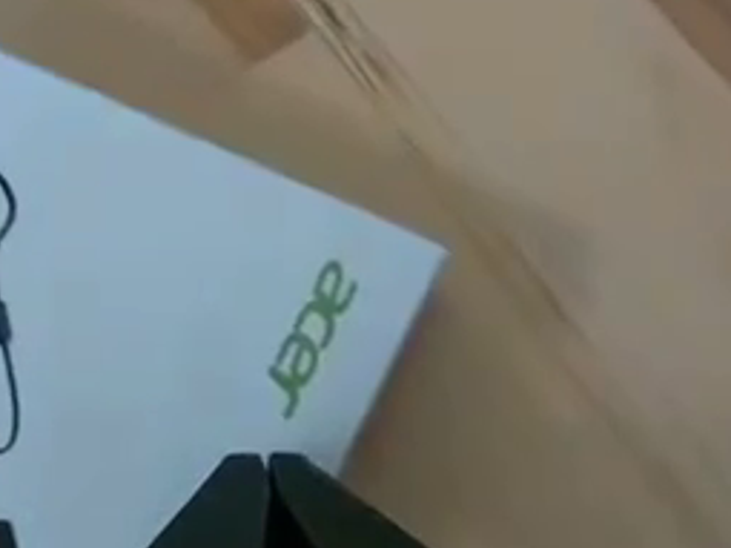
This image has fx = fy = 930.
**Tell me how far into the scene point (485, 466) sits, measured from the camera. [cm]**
12.6

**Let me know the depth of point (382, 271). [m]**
0.120

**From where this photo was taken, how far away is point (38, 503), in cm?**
11.1

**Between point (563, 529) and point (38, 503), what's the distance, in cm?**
6.8

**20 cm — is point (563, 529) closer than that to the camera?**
Yes

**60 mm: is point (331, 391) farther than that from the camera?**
Yes

